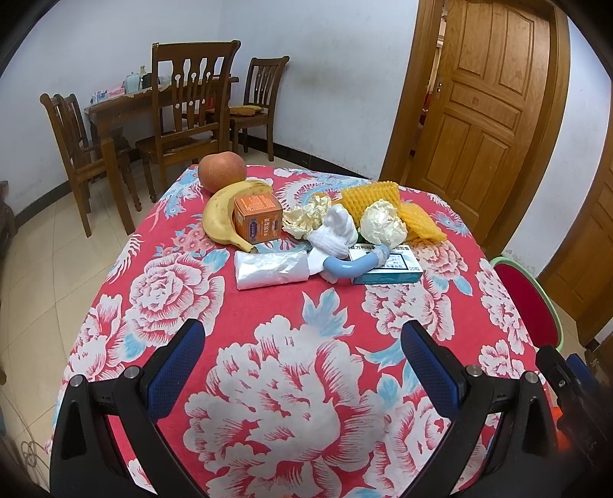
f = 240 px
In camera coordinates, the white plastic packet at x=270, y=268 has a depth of 22.4 centimetres.
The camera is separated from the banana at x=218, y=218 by 26.2 centimetres.
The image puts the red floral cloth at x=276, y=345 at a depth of 19.0 centimetres.
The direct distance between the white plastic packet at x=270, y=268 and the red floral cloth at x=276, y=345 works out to 7.3 centimetres.
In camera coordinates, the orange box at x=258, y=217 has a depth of 25.6 centimetres.
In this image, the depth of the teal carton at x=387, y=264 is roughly 25.4 centimetres.
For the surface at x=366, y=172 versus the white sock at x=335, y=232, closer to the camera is the white sock at x=335, y=232.
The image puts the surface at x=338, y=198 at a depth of 39.6 centimetres.
